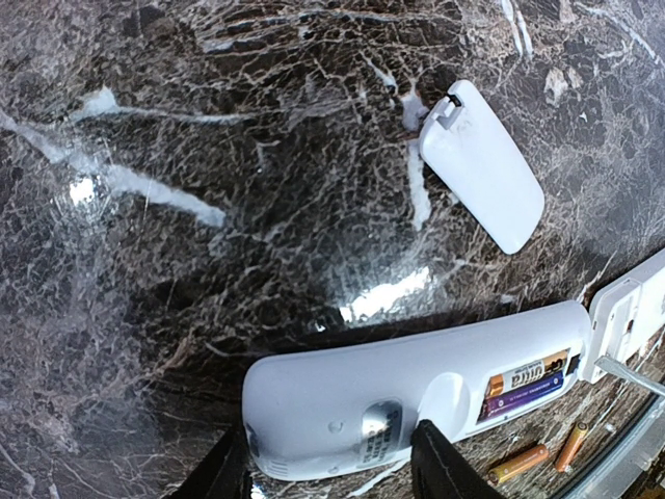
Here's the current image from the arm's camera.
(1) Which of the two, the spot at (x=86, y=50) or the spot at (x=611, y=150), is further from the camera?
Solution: Looks like the spot at (x=611, y=150).
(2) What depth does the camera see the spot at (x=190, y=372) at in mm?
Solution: Estimated at 91 mm.
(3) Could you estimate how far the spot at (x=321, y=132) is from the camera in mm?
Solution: I'd say 84 mm.
